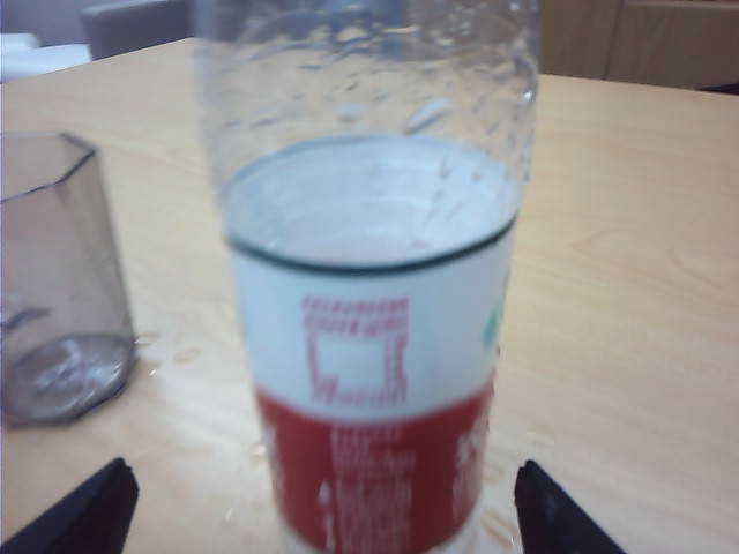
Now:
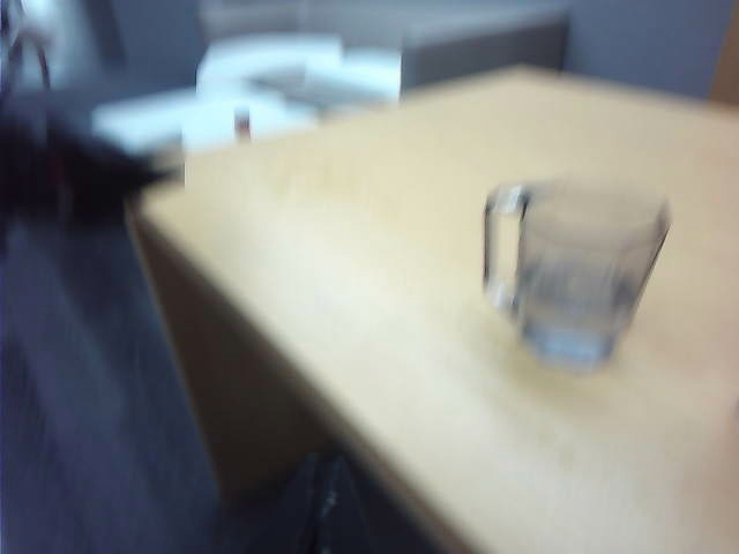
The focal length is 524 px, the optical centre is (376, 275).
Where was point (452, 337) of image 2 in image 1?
out of view
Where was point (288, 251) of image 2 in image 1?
out of view
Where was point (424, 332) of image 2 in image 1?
out of view
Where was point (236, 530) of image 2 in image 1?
out of view
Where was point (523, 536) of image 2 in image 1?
out of view
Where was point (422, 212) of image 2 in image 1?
out of view
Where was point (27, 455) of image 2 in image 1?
out of view
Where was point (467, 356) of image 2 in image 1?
out of view
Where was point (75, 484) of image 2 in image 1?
out of view
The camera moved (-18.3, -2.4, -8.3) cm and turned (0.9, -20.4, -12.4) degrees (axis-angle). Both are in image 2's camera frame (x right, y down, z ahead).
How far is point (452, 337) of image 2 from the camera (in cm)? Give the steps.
Same point in image 1: out of view, so can't triangulate
Depth by eye ≈ 38.0 cm
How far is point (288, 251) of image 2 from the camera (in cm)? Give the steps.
Same point in image 1: out of view, so can't triangulate
Depth by eye ≈ 49.8 cm
